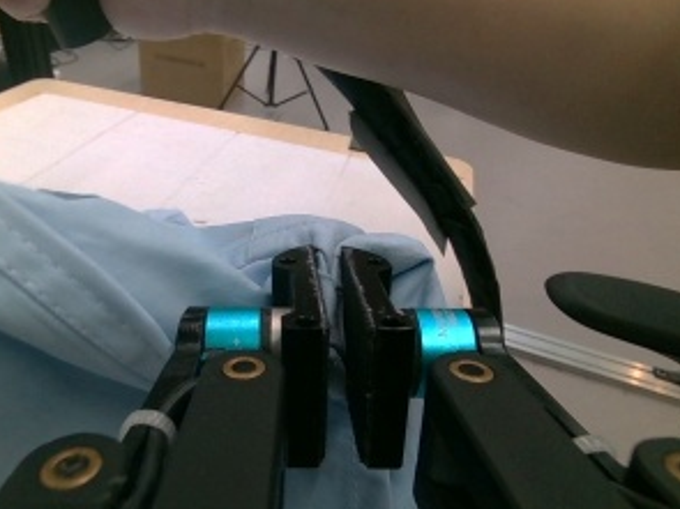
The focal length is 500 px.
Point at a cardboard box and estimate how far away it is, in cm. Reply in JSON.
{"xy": [187, 67], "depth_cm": 223.7}
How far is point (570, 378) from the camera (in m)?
1.088
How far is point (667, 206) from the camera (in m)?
1.906
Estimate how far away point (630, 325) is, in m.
0.355
